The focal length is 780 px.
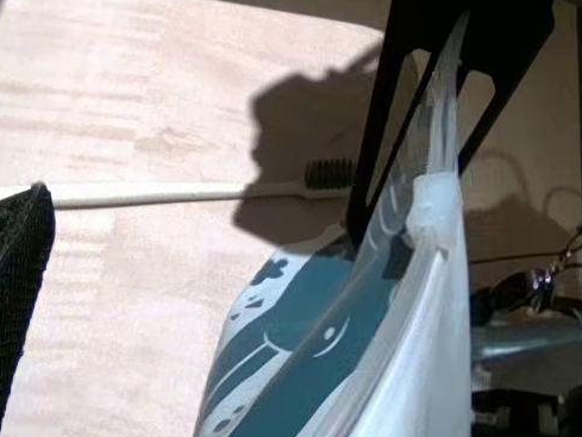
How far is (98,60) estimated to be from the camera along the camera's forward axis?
1.177 feet

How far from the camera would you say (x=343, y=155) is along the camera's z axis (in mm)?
352

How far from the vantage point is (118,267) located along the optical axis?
1.022ft

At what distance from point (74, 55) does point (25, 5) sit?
0.038 meters

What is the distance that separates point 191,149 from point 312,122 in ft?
0.190

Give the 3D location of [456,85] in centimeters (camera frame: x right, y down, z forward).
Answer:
(3.8, -3.0, 18.1)

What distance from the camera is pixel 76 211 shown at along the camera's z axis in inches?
12.63

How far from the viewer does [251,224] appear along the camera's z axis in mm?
329

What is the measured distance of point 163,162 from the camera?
33.8cm

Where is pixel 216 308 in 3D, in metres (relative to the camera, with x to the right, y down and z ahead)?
(-0.031, 0.037, 0.310)

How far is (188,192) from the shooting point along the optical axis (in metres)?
0.328

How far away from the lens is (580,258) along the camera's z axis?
59.4 cm

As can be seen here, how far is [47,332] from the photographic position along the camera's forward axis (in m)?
0.294

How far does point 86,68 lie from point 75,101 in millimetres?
19

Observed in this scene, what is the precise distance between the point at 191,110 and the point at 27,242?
25.0cm

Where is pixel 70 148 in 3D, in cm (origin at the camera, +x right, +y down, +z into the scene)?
(-9.6, -2.9, 33.5)
